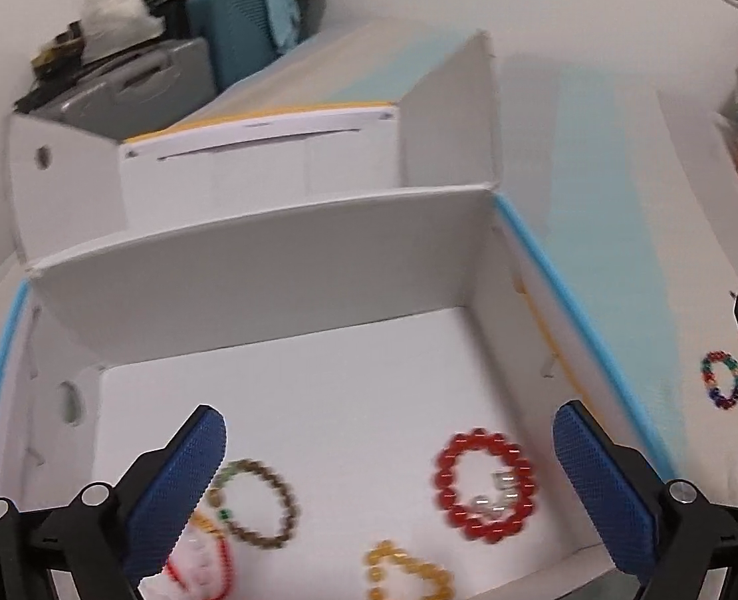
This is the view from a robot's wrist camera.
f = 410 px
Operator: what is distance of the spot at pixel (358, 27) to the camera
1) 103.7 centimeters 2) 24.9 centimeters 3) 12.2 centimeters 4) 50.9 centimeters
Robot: 1) 103.7 centimeters
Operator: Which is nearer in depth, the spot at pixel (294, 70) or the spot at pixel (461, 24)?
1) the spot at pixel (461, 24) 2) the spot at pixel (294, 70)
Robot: 2) the spot at pixel (294, 70)
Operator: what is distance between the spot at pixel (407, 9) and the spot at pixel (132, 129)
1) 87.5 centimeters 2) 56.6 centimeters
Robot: 1) 87.5 centimeters
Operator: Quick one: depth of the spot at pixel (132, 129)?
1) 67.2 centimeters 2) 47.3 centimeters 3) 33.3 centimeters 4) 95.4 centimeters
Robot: 1) 67.2 centimeters
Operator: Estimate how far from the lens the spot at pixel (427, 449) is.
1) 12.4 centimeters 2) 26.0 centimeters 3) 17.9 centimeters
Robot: 2) 26.0 centimeters
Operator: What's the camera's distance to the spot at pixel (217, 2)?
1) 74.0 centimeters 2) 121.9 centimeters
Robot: 1) 74.0 centimeters
